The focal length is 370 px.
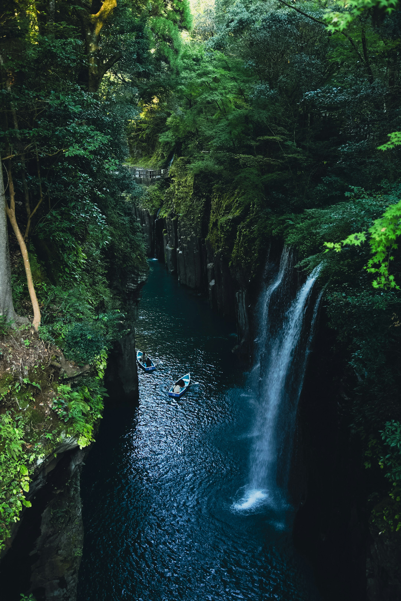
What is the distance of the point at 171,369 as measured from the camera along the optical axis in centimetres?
2323

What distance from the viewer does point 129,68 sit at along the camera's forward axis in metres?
20.1

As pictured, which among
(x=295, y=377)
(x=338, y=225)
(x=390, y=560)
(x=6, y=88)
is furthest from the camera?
(x=295, y=377)

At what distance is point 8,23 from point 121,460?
637 inches

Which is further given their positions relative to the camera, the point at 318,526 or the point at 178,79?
the point at 178,79

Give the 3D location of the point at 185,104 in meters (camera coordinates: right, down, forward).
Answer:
(-1.35, -17.90, 33.56)

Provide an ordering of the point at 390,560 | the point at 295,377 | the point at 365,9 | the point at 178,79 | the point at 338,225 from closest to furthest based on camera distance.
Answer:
1. the point at 365,9
2. the point at 390,560
3. the point at 338,225
4. the point at 295,377
5. the point at 178,79

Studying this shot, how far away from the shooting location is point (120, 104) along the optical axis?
1912 centimetres

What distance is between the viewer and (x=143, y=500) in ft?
47.6

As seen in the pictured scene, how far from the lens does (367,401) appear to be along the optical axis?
1027 centimetres

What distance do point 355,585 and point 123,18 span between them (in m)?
24.3

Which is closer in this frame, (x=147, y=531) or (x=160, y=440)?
(x=147, y=531)

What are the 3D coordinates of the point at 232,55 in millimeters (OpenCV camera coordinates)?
(2286, -17495, 26281)

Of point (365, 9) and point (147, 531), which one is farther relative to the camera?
point (147, 531)

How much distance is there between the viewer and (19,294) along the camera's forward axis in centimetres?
1081

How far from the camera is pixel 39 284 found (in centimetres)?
1129

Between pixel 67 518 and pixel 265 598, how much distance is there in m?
6.49

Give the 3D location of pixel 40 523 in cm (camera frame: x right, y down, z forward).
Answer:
(-411, 573, 944)

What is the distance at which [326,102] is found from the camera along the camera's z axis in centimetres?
1630

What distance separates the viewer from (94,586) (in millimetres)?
11469

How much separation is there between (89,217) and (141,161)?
138 feet

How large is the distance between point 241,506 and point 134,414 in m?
7.39

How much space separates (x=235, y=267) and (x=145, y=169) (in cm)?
2979
